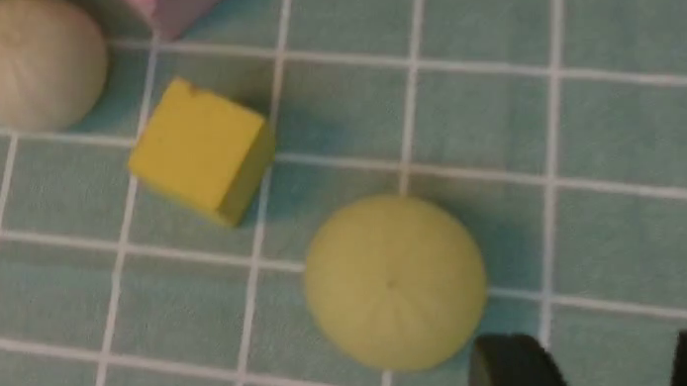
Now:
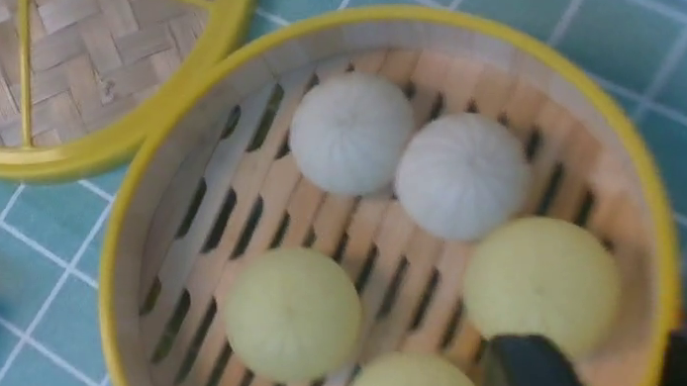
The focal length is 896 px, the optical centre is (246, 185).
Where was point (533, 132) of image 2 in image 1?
out of view
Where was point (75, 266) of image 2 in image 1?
out of view
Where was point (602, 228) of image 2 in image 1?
out of view
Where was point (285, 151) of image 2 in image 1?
out of view
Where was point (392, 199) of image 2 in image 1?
out of view
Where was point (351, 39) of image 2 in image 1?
out of view
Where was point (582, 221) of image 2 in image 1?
out of view
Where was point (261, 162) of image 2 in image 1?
out of view
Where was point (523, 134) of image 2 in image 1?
out of view
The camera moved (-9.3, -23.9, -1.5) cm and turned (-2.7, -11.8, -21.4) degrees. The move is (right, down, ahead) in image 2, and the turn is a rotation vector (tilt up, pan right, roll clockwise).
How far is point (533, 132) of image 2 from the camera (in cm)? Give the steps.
Same point in image 1: out of view, so can't triangulate
Depth ≈ 37.0 cm
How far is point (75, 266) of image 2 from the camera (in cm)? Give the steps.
Same point in image 1: out of view, so can't triangulate
Depth ≈ 45.3 cm
